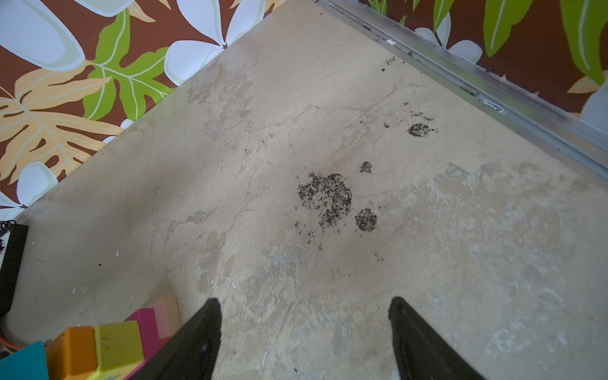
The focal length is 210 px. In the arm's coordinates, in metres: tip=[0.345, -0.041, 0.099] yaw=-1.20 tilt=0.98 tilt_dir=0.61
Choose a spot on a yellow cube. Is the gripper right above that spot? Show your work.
Yellow cube: pixel (119, 347)
Going straight down, the gripper lands at: (339, 308)
Offset right in the picture ≈ -0.146 m
Offset up in the picture ≈ -0.022 m
Picture right, in the arm's axes = (cos(yaw), sin(yaw)) = (cos(-1.20), sin(-1.20)) = (0.362, -0.932)
Picture up, in the arm's axes = (-sin(yaw), cos(yaw)) = (0.932, 0.362)
Move = offset right × picture right + offset up × picture up = -0.146 × (0.362, -0.932) + (-0.022) × (0.932, 0.362) = (-0.073, 0.128) m
New position = tip + move = (0.345, -0.041) + (-0.073, 0.128) = (0.272, 0.087) m
Length of the move = √((-0.073)² + 0.128²) = 0.147 m
Lined up (within 0.02 m)? 0.147 ≥ 0.02, so no
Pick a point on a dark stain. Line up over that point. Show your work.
Dark stain: pixel (366, 219)
Going straight down, the gripper lands at: (339, 308)
Offset right in the picture ≈ 0.030 m
Offset up in the picture ≈ 0.063 m
Picture right, in the arm's axes = (cos(yaw), sin(yaw)) = (cos(-1.20), sin(-1.20)) = (0.362, -0.932)
Picture up, in the arm's axes = (-sin(yaw), cos(yaw)) = (0.932, 0.362)
Move = offset right × picture right + offset up × picture up = 0.030 × (0.362, -0.932) + 0.063 × (0.932, 0.362) = (0.070, -0.005) m
New position = tip + move = (0.345, -0.041) + (0.070, -0.005) = (0.415, -0.046) m
Length of the move = √(0.070² + (-0.005)²) = 0.070 m
Lined up before the move (within 0.02 m)? 0.070 ≥ 0.02, so no
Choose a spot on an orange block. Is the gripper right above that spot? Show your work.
Orange block: pixel (70, 351)
Going straight down, the gripper lands at: (339, 308)
Offset right in the picture ≈ -0.149 m
Offset up in the picture ≈ -0.020 m
Picture right, in the arm's axes = (cos(yaw), sin(yaw)) = (cos(-1.20), sin(-1.20)) = (0.362, -0.932)
Picture up, in the arm's axes = (-sin(yaw), cos(yaw)) = (0.932, 0.362)
Move = offset right × picture right + offset up × picture up = -0.149 × (0.362, -0.932) + (-0.020) × (0.932, 0.362) = (-0.073, 0.132) m
New position = tip + move = (0.345, -0.041) + (-0.073, 0.132) = (0.272, 0.091) m
Length of the move = √((-0.073)² + 0.132²) = 0.151 m
Lined up (within 0.02 m)? 0.151 ≥ 0.02, so no
